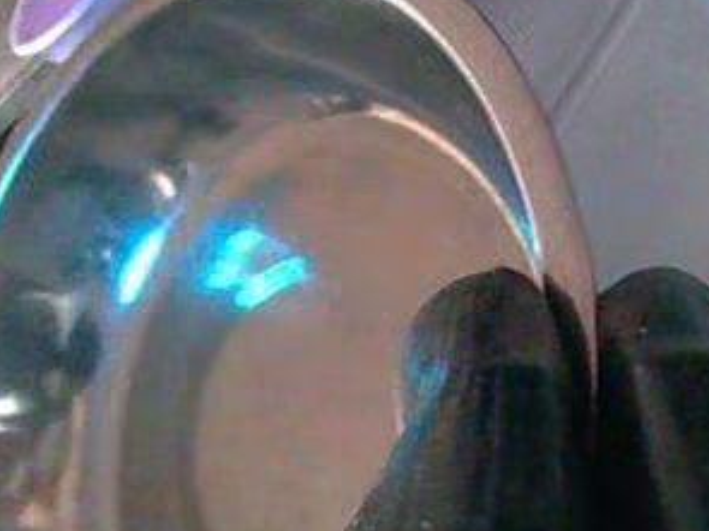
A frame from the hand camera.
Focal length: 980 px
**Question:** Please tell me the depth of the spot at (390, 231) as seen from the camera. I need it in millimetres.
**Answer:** 150 mm

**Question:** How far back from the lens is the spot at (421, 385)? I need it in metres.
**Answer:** 0.081 m

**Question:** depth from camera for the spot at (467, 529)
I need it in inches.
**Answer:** 2.4 in

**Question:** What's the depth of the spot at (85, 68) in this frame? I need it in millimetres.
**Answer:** 169 mm

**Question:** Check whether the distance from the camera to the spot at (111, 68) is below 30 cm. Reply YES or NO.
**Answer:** YES

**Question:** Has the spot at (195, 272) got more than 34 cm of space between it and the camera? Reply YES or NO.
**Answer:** NO

